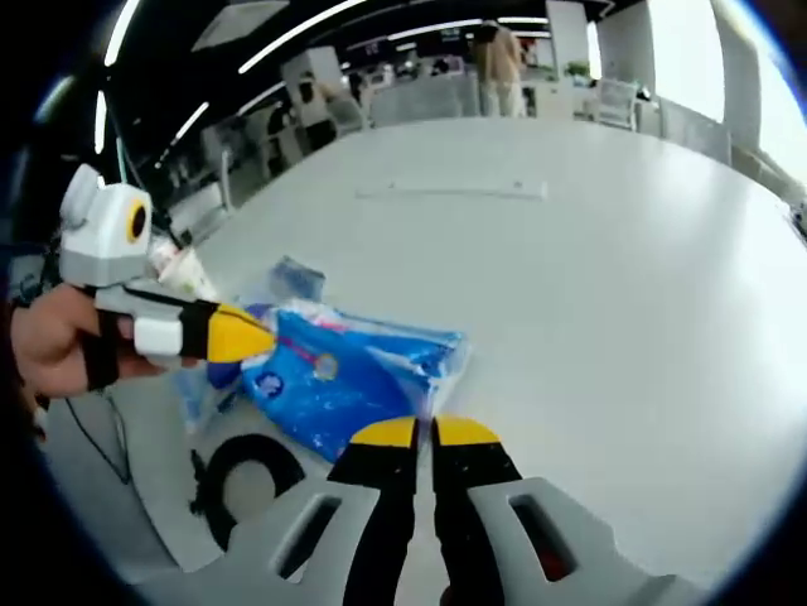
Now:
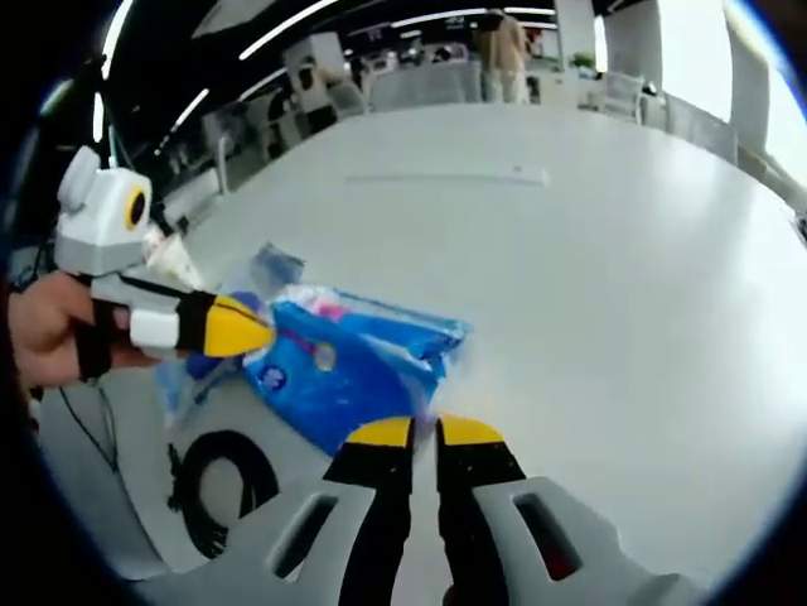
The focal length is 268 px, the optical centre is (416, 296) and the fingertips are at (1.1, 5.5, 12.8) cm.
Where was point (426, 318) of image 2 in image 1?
[426, 332]
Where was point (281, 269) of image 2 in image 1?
[301, 283]
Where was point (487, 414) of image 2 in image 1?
[487, 416]
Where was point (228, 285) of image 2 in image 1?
[246, 298]
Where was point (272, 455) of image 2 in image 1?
[299, 457]
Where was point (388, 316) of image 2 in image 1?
[390, 330]
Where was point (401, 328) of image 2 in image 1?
[402, 341]
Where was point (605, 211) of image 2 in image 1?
[600, 220]
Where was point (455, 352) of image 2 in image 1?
[451, 361]
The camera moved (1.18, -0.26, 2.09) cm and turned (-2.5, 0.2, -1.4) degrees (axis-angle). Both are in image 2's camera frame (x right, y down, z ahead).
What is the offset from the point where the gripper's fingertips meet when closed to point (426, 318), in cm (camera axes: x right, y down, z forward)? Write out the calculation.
Match in image 1: (426, 332)
Lens distortion: small
Without the rotation = (426, 332) rotated by (2.5, -0.2, 1.4) degrees = (424, 320)
Shift in x = 424 - 426 = -2 px, too small to triangulate
Depth by eye ≈ 17.8 cm
Right of the camera = (x - centre x) * depth / focal length = (426 - 416) * 17.8 / 268 = 0.7 cm
Down from the camera = (y - centre y) * depth / focal length = (318 - 296) * 17.8 / 268 = 1.5 cm
Offset = (right, down, depth) - fingertips = (0.7, 1.5, 17.8) - (1.1, 5.5, 12.8) = (-0.4, -4.0, 5.0) cm
Between the fingers? no
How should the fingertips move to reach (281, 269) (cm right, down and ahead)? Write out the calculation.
Match in image 1: (301, 283)
Lens distortion: too large to triangulate
Depth by eye ≈ 22.3 cm
Right of the camera ≈ -12.5 cm
Down from the camera ≈ -2.5 cm
Offset = (right, down, depth) - fingertips = (-12.5, -2.5, 22.3) - (1.1, 5.5, 12.8) = (-13.6, -8.0, 9.5) cm
Between the fingers? no
